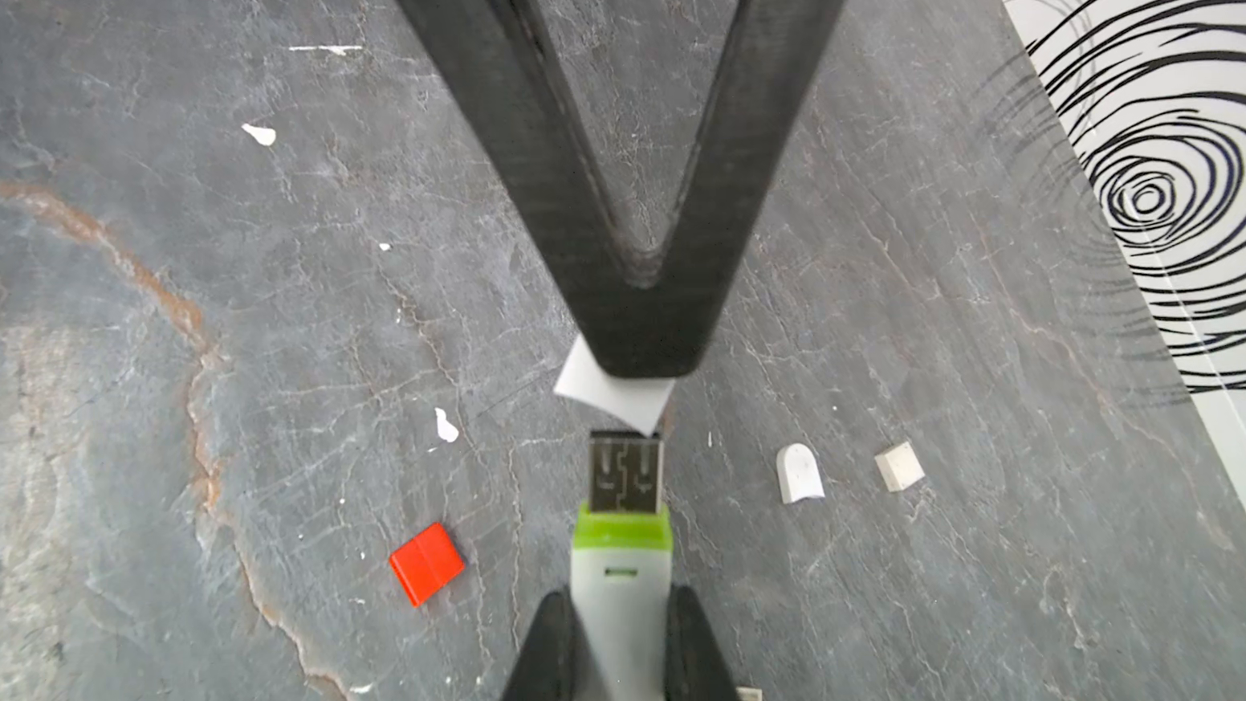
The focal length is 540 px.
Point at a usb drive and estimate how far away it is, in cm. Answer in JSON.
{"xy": [619, 566], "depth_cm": 8.8}
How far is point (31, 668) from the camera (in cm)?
12.9
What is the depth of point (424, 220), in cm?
20.5
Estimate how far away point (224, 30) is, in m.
0.20
